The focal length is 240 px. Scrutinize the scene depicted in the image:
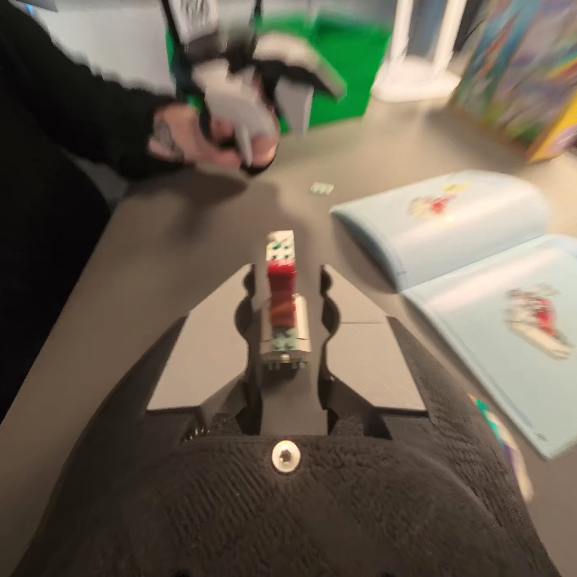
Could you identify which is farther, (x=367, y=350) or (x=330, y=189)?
(x=330, y=189)

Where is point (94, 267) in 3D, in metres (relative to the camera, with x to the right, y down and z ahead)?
(-0.185, -0.020, 0.231)

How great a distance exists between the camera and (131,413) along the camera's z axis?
0.203ft

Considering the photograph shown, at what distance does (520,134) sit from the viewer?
12.71 inches

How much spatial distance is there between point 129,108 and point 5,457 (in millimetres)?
344

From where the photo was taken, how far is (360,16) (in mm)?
2107

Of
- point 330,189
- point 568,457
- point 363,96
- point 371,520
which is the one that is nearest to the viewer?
point 371,520

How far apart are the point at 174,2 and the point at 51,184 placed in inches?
7.48

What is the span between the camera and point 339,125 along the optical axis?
0.412m

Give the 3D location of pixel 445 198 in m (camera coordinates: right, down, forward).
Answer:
(0.159, -0.091, 0.245)

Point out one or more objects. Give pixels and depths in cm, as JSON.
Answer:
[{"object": "small pale green plate", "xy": [321, 188], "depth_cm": 29.7}, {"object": "open instruction booklet", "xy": [437, 237], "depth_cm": 21.5}, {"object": "grey table", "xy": [175, 249], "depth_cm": 24.4}, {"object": "lego model", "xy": [282, 299], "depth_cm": 15.4}]

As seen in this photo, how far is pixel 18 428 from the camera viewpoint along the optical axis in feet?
0.496

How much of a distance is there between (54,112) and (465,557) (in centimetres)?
44.7

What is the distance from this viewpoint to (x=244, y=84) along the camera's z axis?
21.8 cm

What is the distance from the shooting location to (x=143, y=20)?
1988 millimetres

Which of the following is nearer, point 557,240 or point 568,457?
point 568,457

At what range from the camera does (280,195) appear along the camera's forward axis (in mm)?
296

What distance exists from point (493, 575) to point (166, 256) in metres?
0.263
